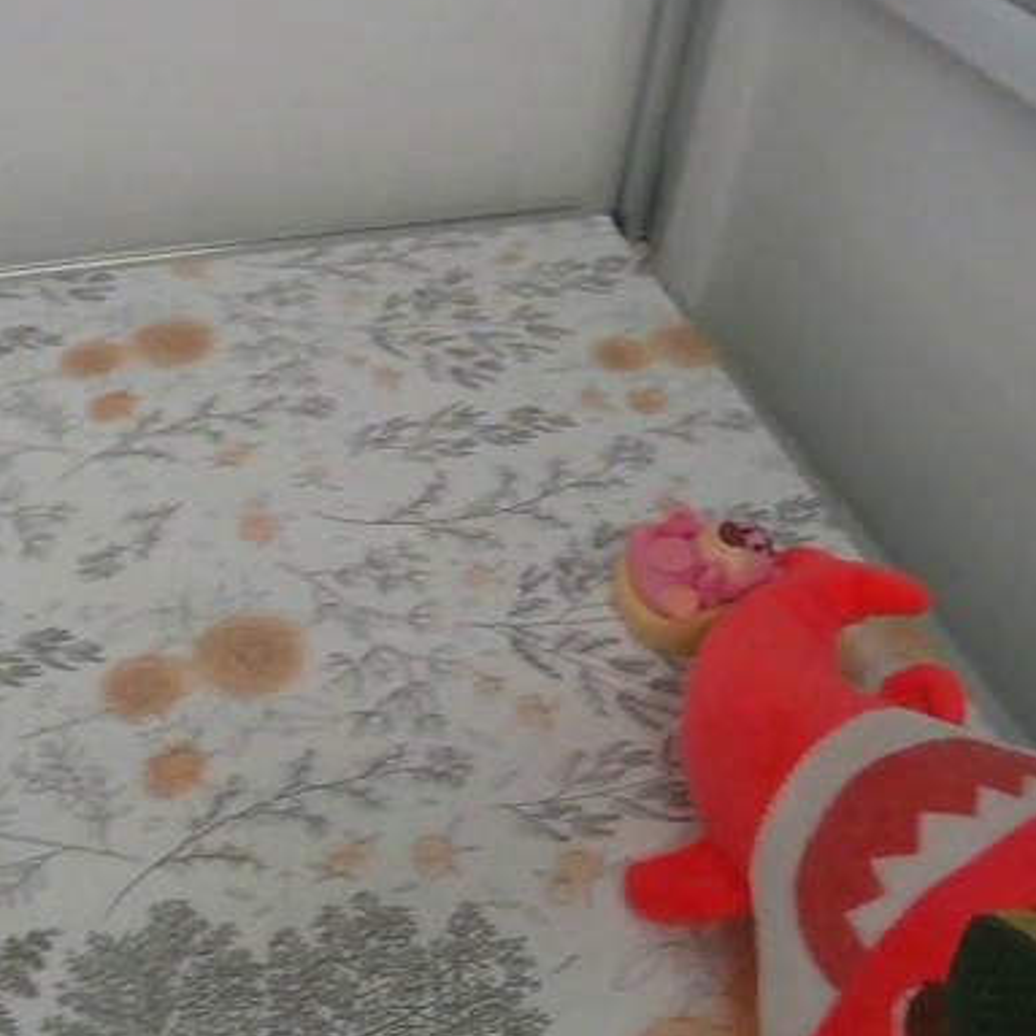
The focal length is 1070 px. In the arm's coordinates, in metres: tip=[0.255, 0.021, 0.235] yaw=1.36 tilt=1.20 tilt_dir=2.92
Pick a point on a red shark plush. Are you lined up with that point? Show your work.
Red shark plush: at (896, 856)
Spot straight below the gripper: below the image
Gap right in the image ≈ 0.124 m
Gap up in the image ≈ 0.091 m
Image right, in the arm's axes = (cos(yaw), sin(yaw)) = (cos(1.36), sin(1.36)) = (0.209, 0.978)
Image up, in the arm's axes = (-sin(yaw), cos(yaw)) = (-0.978, 0.209)
Move = gap right * image right + gap up * image up = 0.124 * (0.209, 0.978) + 0.091 * (-0.978, 0.209) = (-0.063, 0.140) m
New position = tip + move = (0.255, 0.021) + (-0.063, 0.140) = (0.192, 0.161) m
Length of the move = sqrt((-0.063)^2 + 0.140^2) = 0.154 m
Lined up (within 0.02 m)? 0.154 >= 0.02, so no
